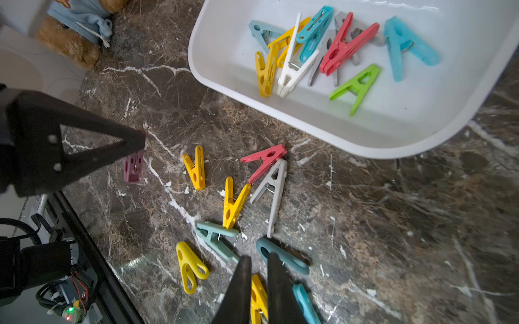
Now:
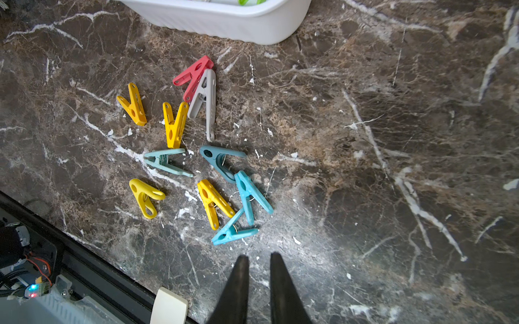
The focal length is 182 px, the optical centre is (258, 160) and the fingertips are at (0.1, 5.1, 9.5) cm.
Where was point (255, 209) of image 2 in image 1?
out of view
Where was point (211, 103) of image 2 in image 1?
[278, 197]
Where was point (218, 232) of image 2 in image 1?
out of view
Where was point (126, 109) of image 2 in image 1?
[188, 169]
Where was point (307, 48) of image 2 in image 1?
[408, 169]
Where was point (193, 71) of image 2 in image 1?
[265, 156]
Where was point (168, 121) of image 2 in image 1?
[228, 198]
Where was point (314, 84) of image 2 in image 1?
[412, 216]
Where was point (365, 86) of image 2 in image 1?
[490, 245]
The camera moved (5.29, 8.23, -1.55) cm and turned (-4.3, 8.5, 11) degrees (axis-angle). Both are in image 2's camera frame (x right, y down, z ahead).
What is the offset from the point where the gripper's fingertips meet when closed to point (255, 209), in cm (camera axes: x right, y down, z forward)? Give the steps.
Match in image 1: out of view, so can't triangulate
Depth by eye ≈ 20.9 cm
Right of the camera ≈ -0.3 cm
Down from the camera ≈ 5.2 cm
From the fingertips = (right, down, depth) - fingertips = (-0.3, 5.2, 20.9) - (0.1, 5.1, 9.5) = (-0.4, 0.1, 11.4) cm
Between the fingers? no
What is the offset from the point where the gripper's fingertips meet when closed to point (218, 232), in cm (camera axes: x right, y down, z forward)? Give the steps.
Match in image 1: out of view, so can't triangulate
Depth by eye ≈ 21.0 cm
Right of the camera ≈ -4.6 cm
Down from the camera ≈ 7.7 cm
From the fingertips = (right, down, depth) - fingertips = (-4.6, 7.7, 21.0) - (0.1, 5.1, 9.5) = (-4.7, 2.6, 11.5) cm
Between the fingers? no
